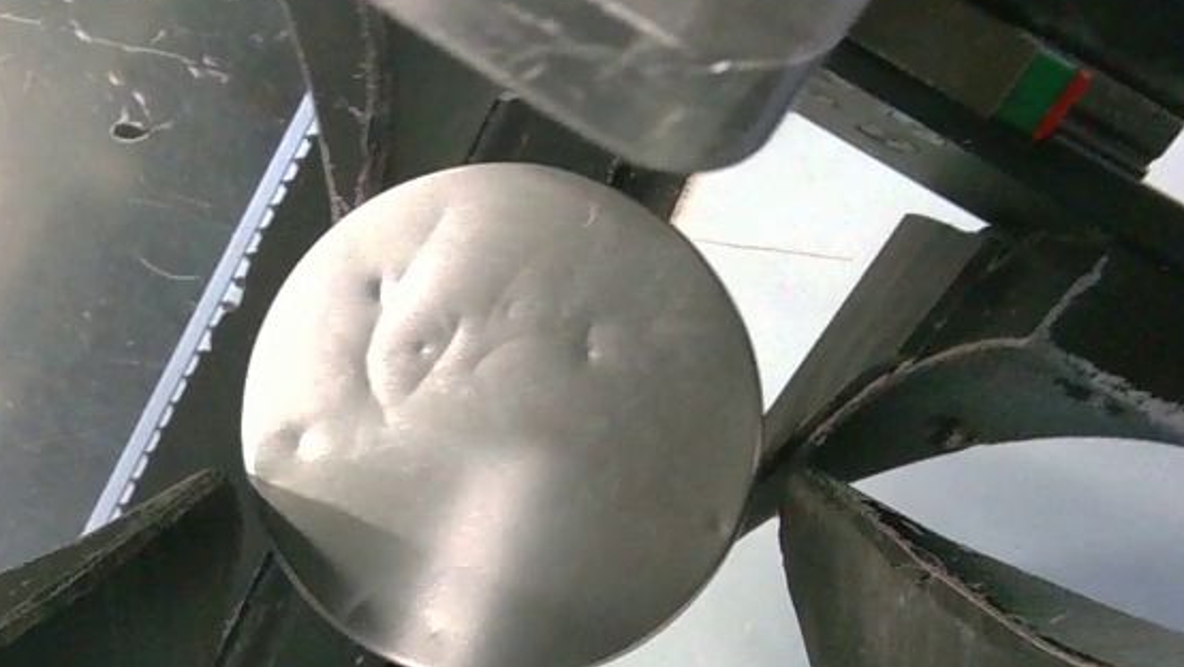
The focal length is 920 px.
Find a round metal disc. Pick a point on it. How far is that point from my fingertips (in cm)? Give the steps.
Where the fingertips would meet: pixel (505, 490), depth ≈ 14.9 cm
Round metal disc: pixel (505, 383), depth ≈ 14.1 cm
Forward = object depth - fingertip depth = 14.1 - 14.9 = -0.8 cm
Right of the fingertips ≈ 0.0 cm
Down from the fingertips ≈ -1.7 cm
Distance = sqrt(forward^2 + right^2 + down^2) = sqrt((-0.8)^2 + 0.0^2 + (-1.7)^2) = 1.9 cm
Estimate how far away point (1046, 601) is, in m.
0.090
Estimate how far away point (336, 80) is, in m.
0.140
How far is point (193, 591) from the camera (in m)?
0.128
